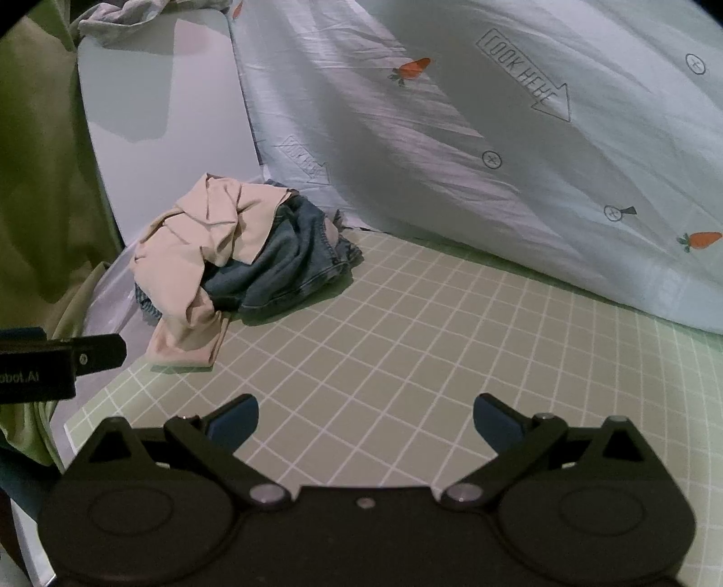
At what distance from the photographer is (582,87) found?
258mm

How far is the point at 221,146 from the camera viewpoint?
0.66 metres

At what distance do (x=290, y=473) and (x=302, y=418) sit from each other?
0.201 feet

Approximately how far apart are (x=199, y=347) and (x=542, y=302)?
1.522 feet

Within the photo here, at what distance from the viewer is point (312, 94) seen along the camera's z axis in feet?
1.67

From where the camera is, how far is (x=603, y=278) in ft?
1.33

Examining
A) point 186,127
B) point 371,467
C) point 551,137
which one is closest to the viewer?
point 371,467

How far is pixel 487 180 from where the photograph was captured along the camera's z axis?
0.44 metres

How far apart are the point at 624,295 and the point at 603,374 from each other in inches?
6.44

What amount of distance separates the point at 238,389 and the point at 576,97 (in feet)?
1.69

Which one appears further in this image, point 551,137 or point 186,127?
point 186,127

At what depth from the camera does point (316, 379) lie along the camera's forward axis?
1.180 ft

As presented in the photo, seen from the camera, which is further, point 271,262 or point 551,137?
point 271,262

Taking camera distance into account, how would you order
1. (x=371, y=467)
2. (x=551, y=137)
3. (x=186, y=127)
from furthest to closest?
(x=186, y=127) > (x=551, y=137) > (x=371, y=467)

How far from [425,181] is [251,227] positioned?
27.1 cm

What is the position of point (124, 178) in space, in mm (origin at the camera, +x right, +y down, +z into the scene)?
(-493, -278, 513)

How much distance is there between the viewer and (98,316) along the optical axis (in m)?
0.45

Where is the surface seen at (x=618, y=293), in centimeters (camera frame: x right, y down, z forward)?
(37.6, -3.2, 40.2)

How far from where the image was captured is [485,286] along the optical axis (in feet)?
1.55

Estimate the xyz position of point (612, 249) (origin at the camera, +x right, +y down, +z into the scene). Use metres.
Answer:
(0.343, -0.093, 0.374)

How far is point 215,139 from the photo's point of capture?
64.5 cm

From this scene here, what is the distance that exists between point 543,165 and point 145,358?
57.6 cm

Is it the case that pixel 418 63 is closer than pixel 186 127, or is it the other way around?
pixel 418 63
